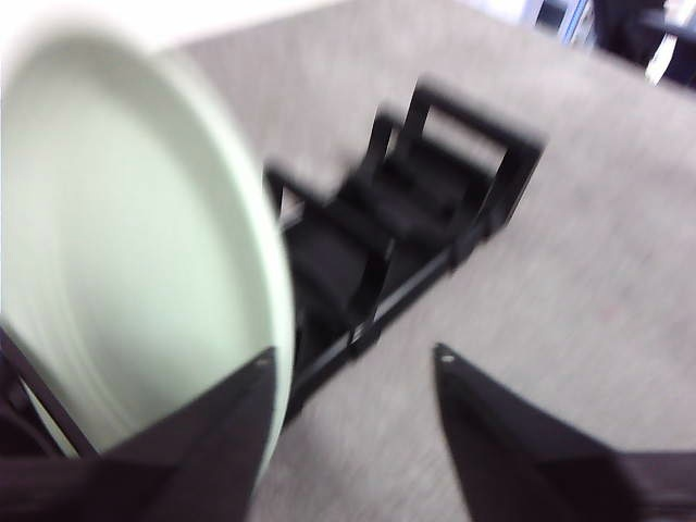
Operator: How much further from the camera does point (563, 52) appear to be than point (270, 421) (mm)? Answer in JSON.
Robot: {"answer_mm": 585}
Operator: Point (270, 421) and the rack at pixel (435, 208): distance (mm)? Answer in JSON.
Robot: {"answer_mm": 297}
Operator: In this picture, how far from the camera is the green plate at pixel (120, 227) (mm)? Answer in JSON.
Robot: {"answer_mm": 225}
Operator: Find the distance between the rack at pixel (435, 208) and the camera. Report lengths in mm. Answer in JSON.
Robot: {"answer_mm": 394}
Operator: At what distance from the camera does point (189, 139) appear (mm)? Answer in JSON.
Robot: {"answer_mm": 175}
Operator: From this vantage point, how far off is point (495, 169) (mm)? Answer in JSON.
Robot: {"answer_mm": 423}
Operator: depth check: point (412, 473) vs point (250, 129), which is farther
Answer in JSON.
Robot: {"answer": "point (250, 129)"}
